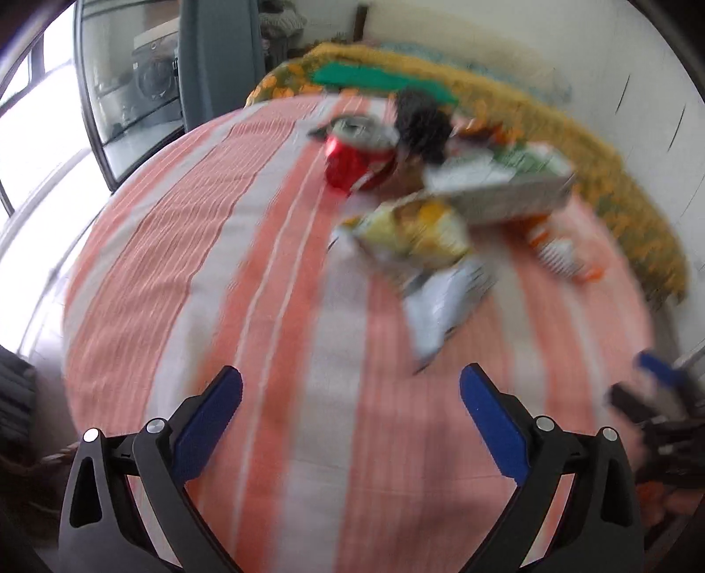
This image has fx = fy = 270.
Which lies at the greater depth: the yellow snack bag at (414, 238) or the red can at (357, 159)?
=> the red can
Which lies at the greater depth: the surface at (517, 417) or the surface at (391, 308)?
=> the surface at (391, 308)
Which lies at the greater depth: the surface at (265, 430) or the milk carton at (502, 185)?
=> the milk carton at (502, 185)
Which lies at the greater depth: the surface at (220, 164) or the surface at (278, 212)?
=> the surface at (220, 164)
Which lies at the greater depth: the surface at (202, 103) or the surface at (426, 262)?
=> the surface at (202, 103)
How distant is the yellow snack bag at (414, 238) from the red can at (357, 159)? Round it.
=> 9 centimeters
